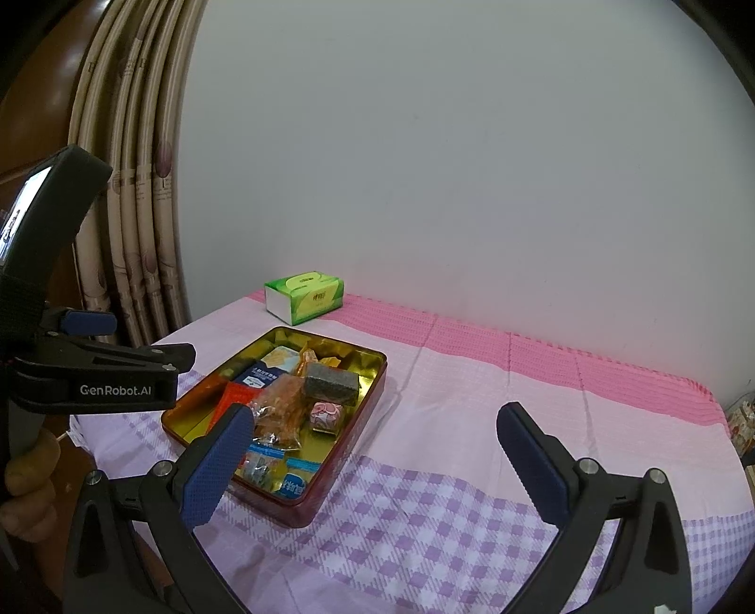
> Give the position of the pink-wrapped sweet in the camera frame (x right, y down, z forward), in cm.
[-5.2, 10.0, 29.9]
